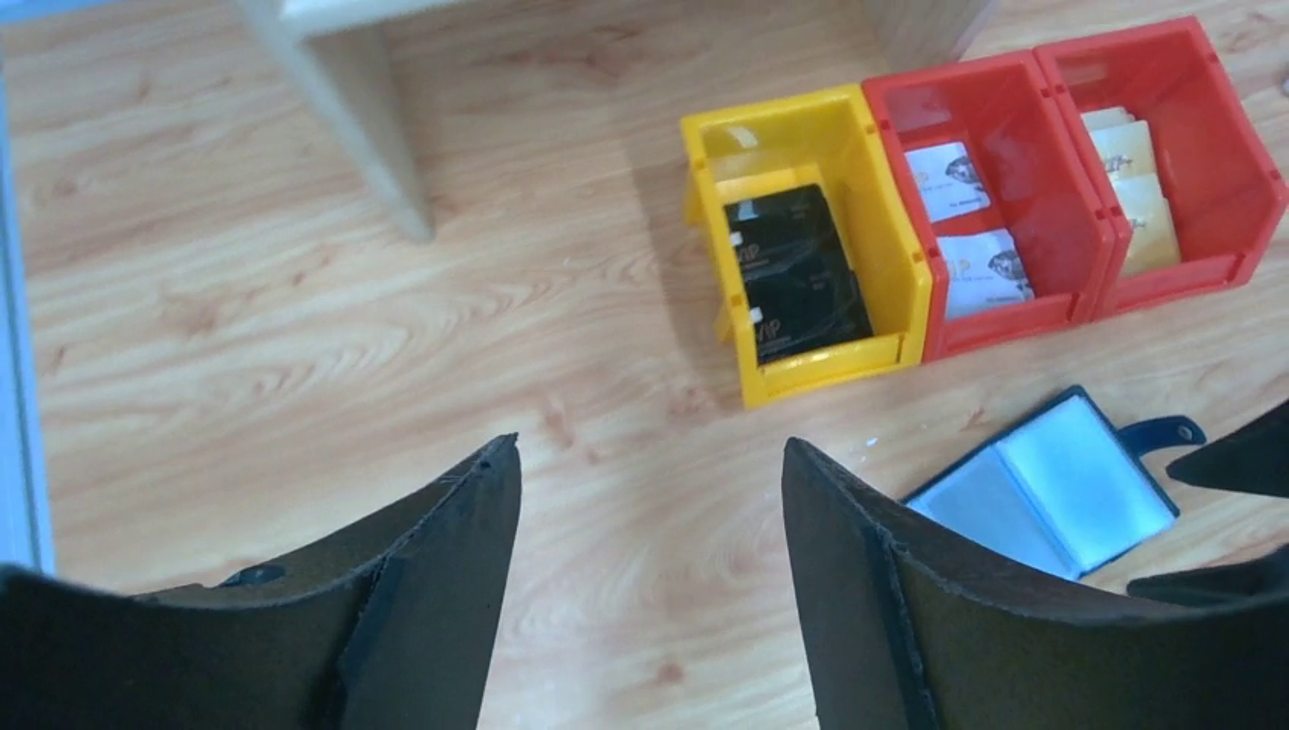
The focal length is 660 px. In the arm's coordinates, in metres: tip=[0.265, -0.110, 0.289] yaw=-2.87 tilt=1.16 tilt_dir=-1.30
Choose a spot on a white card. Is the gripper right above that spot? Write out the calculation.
White card: pixel (950, 186)
Going straight down, the gripper lands at: (642, 516)
Error right in the image ≈ 0.222 m
Error up in the image ≈ 0.239 m
Image right, in the arm's axes = (cos(yaw), sin(yaw)) = (cos(-2.87), sin(-2.87)) = (-0.963, -0.268)
Image up, in the arm's axes = (-sin(yaw), cos(yaw)) = (0.268, -0.963)
Move = error right × image right + error up × image up = 0.222 × (-0.963, -0.268) + 0.239 × (0.268, -0.963) = (-0.150, -0.290) m
New position = tip + move = (0.265, -0.110) + (-0.150, -0.290) = (0.115, -0.400) m
Length of the move = √((-0.150)² + (-0.290)²) = 0.326 m
Lined up (within 0.02 m)? 0.326 ≥ 0.02, so no
